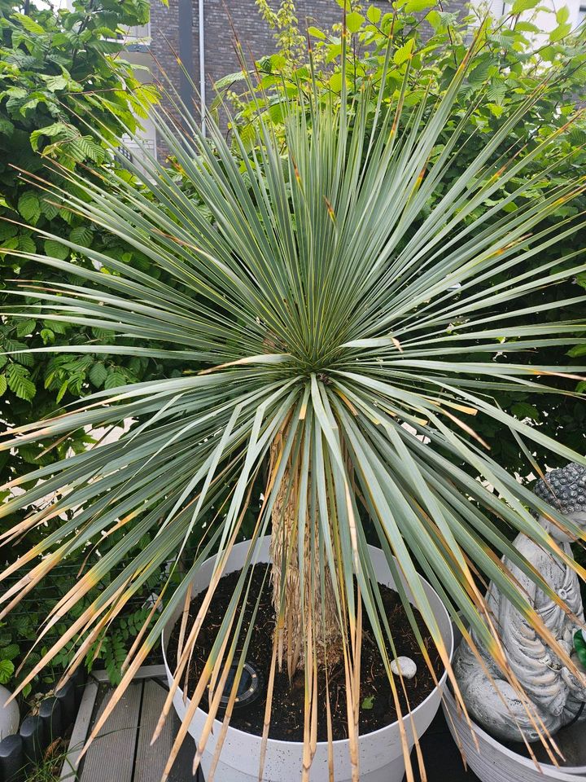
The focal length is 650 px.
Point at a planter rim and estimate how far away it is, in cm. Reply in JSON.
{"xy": [337, 741], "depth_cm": 105.6}
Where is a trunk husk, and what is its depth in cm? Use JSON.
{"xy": [291, 575], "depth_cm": 119.7}
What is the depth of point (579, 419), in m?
1.643
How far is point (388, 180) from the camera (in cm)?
117.4
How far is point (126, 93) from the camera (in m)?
1.366
